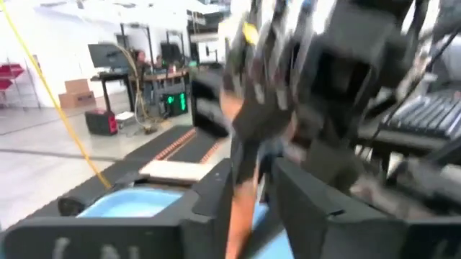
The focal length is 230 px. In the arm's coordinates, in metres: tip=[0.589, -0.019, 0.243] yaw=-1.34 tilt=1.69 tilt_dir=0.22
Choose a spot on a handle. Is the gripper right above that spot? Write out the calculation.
Handle: at (242, 208)
Going straight down, the gripper lands at: (254, 200)
Gap right in the image ≈ -0.006 m
Gap up in the image ≈ -0.003 m
Image right, in the arm's axes = (cos(yaw), sin(yaw)) = (cos(-1.34), sin(-1.34)) = (0.229, -0.973)
Image up, in the arm's axes = (-sin(yaw), cos(yaw)) = (0.973, 0.229)
Move = gap right * image right + gap up * image up = -0.006 * (0.229, -0.973) + (-0.003) * (0.973, 0.229) = (-0.004, 0.005) m
Target = tip + move = (0.589, -0.019) + (-0.004, 0.005) = (0.585, -0.014) m
Length of the move = sqrt((-0.004)^2 + 0.005^2) = 0.006 m
Lined up (within 0.02 m)? 0.006 < 0.02, so yes
